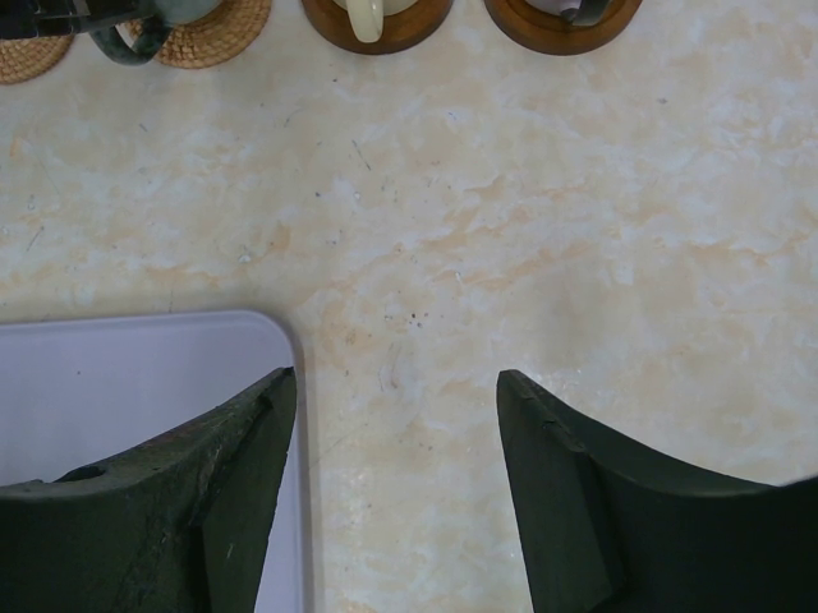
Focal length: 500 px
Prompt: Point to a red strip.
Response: I can't find the red strip in this picture.

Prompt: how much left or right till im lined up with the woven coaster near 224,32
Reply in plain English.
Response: I need to move sideways to line up with the woven coaster near 224,32, and the move is 123 mm left.

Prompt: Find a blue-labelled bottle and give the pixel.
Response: I don't see any blue-labelled bottle in this image.

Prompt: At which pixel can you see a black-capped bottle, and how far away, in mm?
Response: This photo doesn't show any black-capped bottle.

